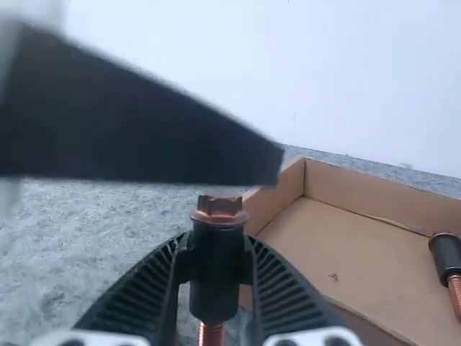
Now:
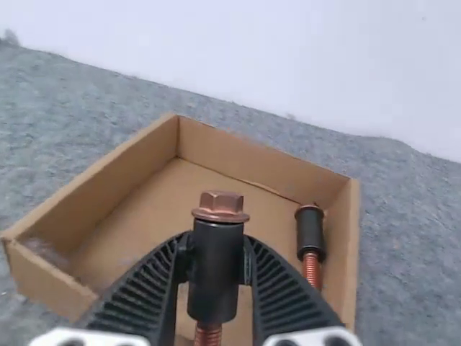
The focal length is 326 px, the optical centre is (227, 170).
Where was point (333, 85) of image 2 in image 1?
[453, 133]
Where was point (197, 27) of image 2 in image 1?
[314, 92]
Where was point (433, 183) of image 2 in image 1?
out of view
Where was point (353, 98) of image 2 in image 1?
out of view
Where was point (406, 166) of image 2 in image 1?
out of view
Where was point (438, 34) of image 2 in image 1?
out of view
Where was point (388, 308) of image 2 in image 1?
out of view
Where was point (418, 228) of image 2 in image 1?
out of view
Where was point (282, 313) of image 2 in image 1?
on the gripper
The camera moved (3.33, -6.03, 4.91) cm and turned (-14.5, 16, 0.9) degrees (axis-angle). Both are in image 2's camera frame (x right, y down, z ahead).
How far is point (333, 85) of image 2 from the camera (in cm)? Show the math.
In image 1: (453, 133)
Lens distortion: small
Corrected for the turn = (453, 133) rotated by (14.5, -16, -0.9) degrees = (345, 53)
Disparity in y = 53 - 85 = -32 px
Pixels from centre = 53 - 170 = -117 px
Depth = (focal length · move down - pixels from centre · move ahead) / disparity = (326 · (-6.03) - (-117) · 4.91) / (-32) = (-1965.78 - (-574.47)) / (-32) = -1391.31 / (-32) = 43.5 cm
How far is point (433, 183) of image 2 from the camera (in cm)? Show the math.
In image 1: out of view, so can't triangulate
Depth by eye ≈ 41.8 cm
